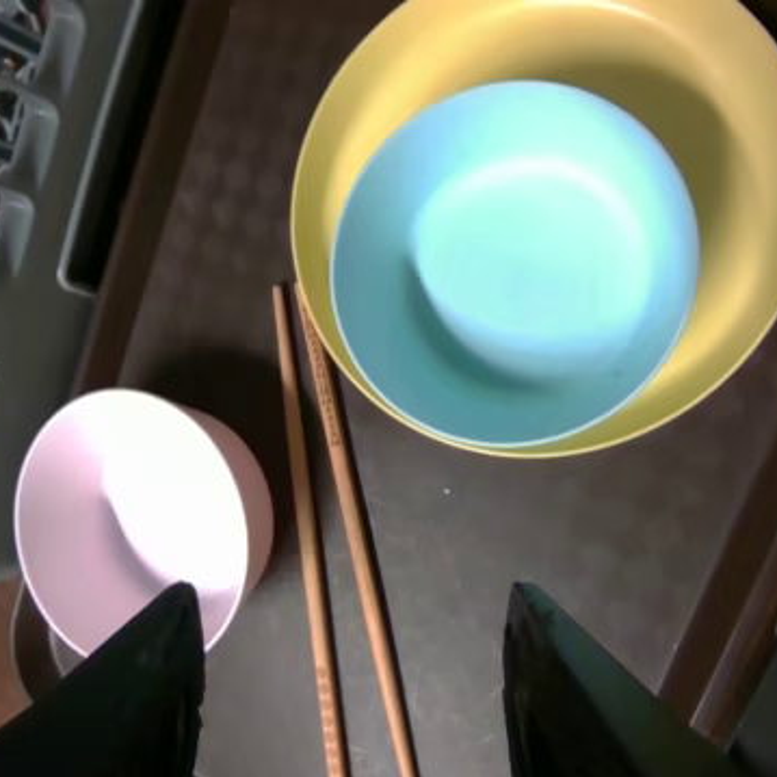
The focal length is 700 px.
Input: How wide does the hand have to open to take the bowl at pixel <516, 262>, in centimetres? Round it.
Output: 12 centimetres.
